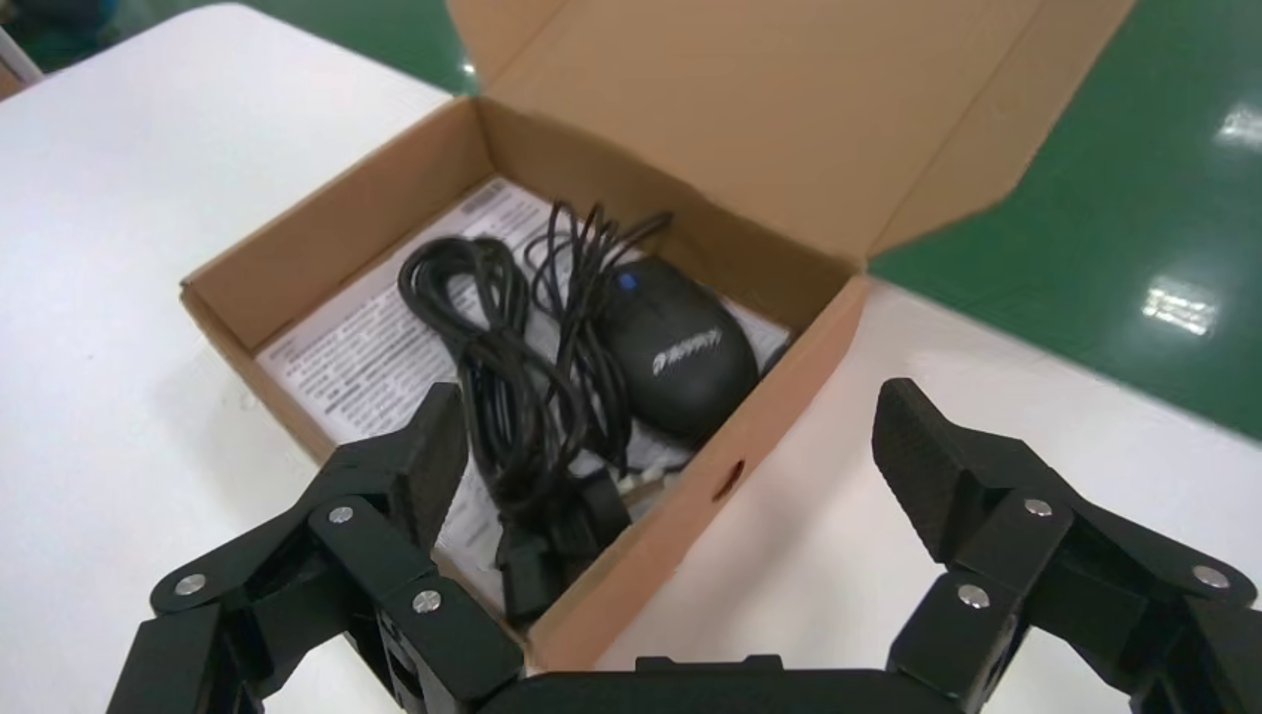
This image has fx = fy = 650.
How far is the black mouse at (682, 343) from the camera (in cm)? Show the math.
True size ≈ 4.9 cm
Endpoints: (622, 369), (736, 321)
Size in pixels = √((736 − 622)² + (369 − 321)²) = 124 px
Distance from the camera = focal length × true size ÷ size in pixels = 650 × 4.9 ÷ 124 = 25.7 cm
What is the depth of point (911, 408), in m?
0.131
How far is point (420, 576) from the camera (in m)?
0.085
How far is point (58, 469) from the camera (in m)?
0.298
